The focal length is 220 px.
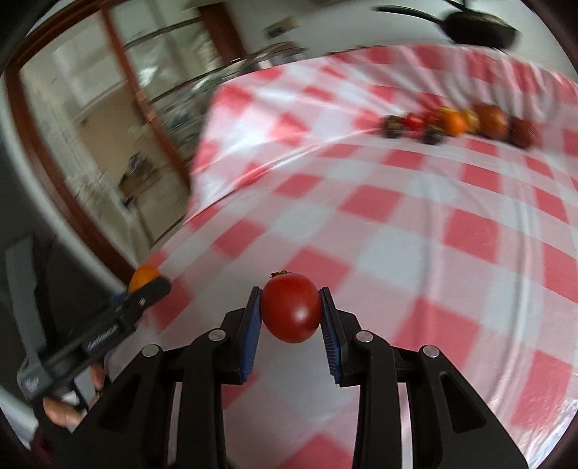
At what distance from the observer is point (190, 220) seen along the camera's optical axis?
0.34 m

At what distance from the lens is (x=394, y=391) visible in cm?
4.7

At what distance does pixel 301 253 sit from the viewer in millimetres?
209

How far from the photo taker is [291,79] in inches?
13.85

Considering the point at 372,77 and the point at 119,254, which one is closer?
the point at 372,77

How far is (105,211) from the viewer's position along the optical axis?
1673 millimetres

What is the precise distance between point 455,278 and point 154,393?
0.19 m

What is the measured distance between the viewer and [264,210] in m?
0.28

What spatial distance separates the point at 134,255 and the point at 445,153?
2460mm

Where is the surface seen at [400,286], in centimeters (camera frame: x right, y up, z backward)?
(8.3, -3.5, -15.0)

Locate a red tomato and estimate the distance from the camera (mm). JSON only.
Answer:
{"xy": [290, 306], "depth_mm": 103}

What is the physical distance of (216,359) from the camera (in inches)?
2.66

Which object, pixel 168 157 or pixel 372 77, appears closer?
pixel 372 77

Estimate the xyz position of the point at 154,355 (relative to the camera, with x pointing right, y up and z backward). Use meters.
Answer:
(-0.048, -0.041, -0.061)

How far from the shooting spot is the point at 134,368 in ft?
0.17

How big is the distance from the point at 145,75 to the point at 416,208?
169.7 centimetres

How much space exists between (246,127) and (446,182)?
0.31 meters
